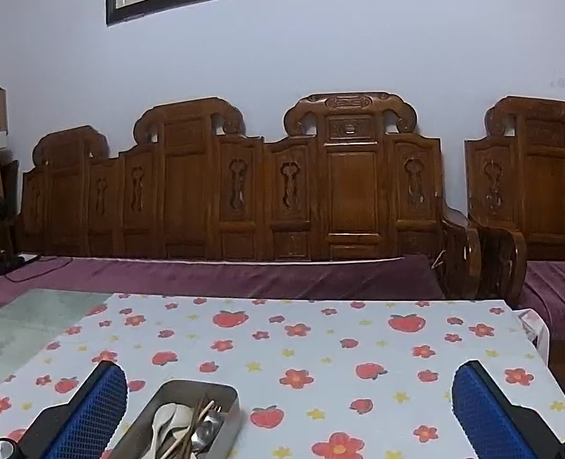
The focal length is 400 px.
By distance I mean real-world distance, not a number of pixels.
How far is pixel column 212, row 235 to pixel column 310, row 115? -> 0.64 m
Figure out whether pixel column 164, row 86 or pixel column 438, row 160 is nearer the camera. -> pixel column 438, row 160
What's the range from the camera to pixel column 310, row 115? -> 1.57 m
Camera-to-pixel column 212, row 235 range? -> 1.67 m
